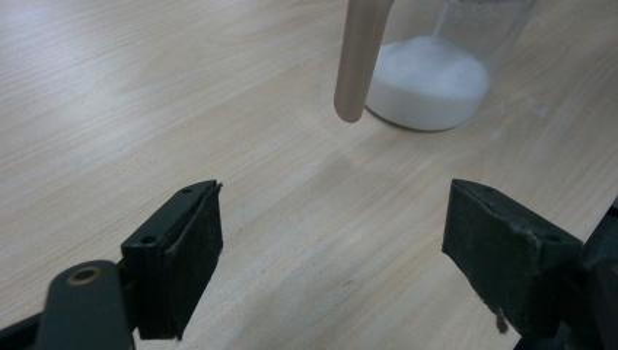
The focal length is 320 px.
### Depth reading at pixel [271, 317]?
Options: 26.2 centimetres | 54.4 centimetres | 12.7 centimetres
12.7 centimetres

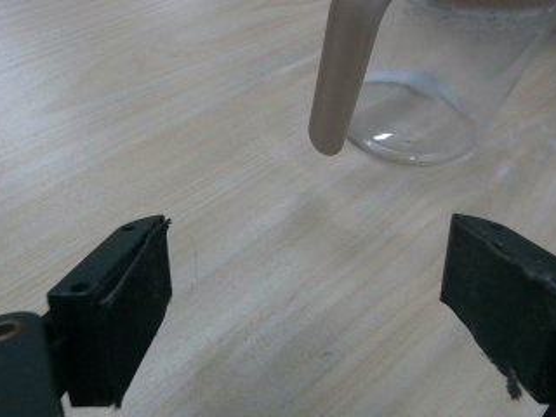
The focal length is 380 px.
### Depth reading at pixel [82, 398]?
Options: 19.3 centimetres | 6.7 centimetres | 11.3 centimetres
6.7 centimetres

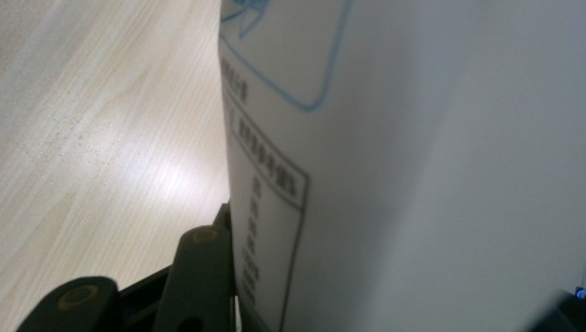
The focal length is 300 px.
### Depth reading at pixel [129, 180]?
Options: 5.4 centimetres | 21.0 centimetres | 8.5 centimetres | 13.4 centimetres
21.0 centimetres

